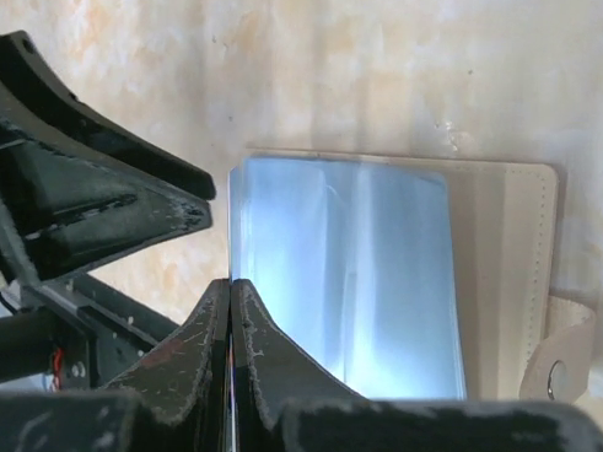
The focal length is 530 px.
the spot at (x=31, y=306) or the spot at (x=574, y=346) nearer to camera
the spot at (x=574, y=346)
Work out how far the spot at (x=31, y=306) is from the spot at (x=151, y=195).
approximately 40.7 cm
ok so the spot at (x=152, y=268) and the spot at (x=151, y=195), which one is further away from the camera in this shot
the spot at (x=152, y=268)
